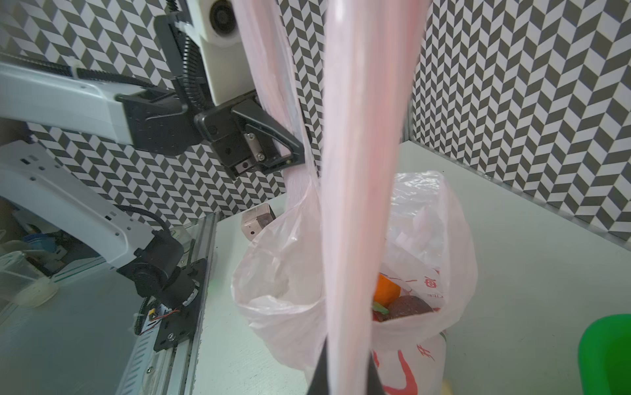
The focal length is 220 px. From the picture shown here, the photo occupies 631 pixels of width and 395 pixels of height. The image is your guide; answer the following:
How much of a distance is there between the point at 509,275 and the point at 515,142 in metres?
0.282

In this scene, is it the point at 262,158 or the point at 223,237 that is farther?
the point at 223,237

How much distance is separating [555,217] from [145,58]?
0.931m

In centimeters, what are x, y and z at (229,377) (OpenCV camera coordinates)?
(-16.8, 24.9, 34.1)

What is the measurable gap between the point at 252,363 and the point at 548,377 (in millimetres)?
395

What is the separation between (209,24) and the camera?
16.1cm

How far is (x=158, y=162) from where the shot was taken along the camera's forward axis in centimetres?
61.2

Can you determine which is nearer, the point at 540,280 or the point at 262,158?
the point at 262,158

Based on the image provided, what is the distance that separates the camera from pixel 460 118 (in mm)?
585

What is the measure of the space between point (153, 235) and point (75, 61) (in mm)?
415

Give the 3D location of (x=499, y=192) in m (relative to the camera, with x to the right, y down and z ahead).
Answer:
(0.372, -0.031, 0.506)

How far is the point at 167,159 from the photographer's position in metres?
0.614

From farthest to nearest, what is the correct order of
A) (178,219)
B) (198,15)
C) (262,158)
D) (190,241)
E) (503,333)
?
1. (178,219)
2. (190,241)
3. (503,333)
4. (262,158)
5. (198,15)

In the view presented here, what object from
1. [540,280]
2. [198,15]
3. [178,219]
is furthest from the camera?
[178,219]

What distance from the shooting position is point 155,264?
0.387 metres

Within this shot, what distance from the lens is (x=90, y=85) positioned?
0.781 ft

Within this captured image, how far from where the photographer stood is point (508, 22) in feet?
1.359

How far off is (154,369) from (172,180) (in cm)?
46.0

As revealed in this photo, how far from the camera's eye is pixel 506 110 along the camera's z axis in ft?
1.543

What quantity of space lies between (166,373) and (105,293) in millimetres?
351

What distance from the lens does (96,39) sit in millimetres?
469

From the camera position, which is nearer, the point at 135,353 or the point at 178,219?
the point at 135,353

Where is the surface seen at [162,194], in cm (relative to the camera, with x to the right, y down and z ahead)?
(-51.8, -3.3, 65.4)
